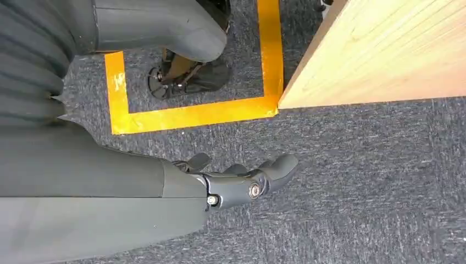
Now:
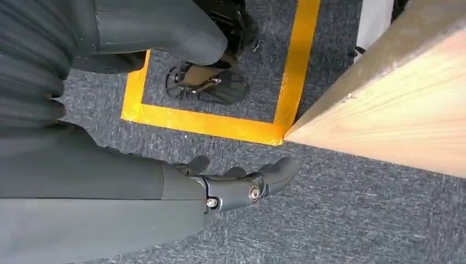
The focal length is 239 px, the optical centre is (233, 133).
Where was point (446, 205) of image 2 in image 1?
[441, 125]
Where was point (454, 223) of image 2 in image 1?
[452, 140]
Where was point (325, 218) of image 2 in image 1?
[337, 171]
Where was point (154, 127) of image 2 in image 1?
[149, 133]
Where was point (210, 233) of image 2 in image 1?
[233, 219]
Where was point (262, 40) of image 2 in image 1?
[231, 20]
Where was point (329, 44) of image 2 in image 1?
[296, 7]
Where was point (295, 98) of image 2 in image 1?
[278, 66]
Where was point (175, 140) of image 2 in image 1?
[173, 140]
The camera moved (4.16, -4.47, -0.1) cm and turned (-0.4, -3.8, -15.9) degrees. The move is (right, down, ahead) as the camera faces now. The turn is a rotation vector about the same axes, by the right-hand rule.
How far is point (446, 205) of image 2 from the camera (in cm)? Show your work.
In image 1: (441, 125)
Lens distortion: small
With the camera's turn undone = (441, 125) rotated by (0.4, 3.8, 15.9) degrees = (464, 186)
Shift in y = 186 - 205 = -19 px
Pixels from centre = 186 - 133 = 53 px
Depth = (focal length * move down - pixels from centre * move ahead) / shift = (239 * (-4.47) - 53 * (-0.1)) / (-19) = (-1068.33 - (-5.3)) / (-19) = -1063.03 / (-19) = 55.9 cm
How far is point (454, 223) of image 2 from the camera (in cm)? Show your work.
In image 1: (452, 140)
Lens distortion: small
With the camera's turn undone = (452, 140) rotated by (0.4, 3.8, 15.9) degrees = (472, 205)
Shift in x = 472 - 454 = 18 px
Pixels from centre = 472 - 233 = 239 px
Depth = (focal length * move right - pixels from centre * move ahead) / shift = (239 * 4.16 - 239 * (-0.1)) / 18 = (994.24 - (-23.9)) / 18 = 1018.14 / 18 = 56.6 cm
